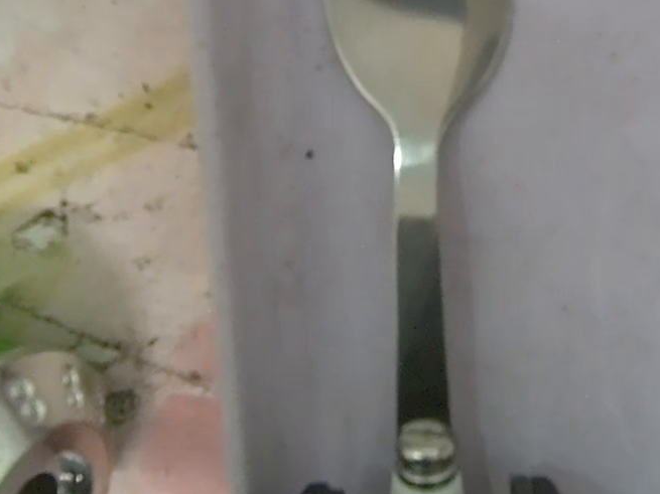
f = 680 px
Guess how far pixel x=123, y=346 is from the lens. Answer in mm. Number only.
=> 119
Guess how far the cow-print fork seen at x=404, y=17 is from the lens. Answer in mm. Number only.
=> 81
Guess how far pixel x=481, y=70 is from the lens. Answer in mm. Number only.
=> 82
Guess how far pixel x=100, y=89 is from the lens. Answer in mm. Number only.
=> 104
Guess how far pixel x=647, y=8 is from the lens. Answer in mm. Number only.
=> 75
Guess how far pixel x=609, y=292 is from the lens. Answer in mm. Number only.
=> 89
